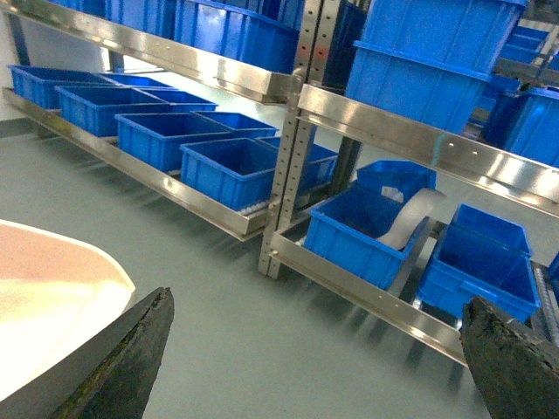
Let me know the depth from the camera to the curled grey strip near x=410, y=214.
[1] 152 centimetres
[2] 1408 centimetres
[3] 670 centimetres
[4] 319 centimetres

1

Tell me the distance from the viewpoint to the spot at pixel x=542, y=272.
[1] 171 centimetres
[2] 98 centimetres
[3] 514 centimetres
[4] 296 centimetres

1

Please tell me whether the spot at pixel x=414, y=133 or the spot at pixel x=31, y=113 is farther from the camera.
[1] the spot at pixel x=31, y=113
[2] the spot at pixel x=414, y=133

1

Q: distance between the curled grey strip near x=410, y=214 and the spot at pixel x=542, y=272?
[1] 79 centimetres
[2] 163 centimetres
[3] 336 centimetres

1

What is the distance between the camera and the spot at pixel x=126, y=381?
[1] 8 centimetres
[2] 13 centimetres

1

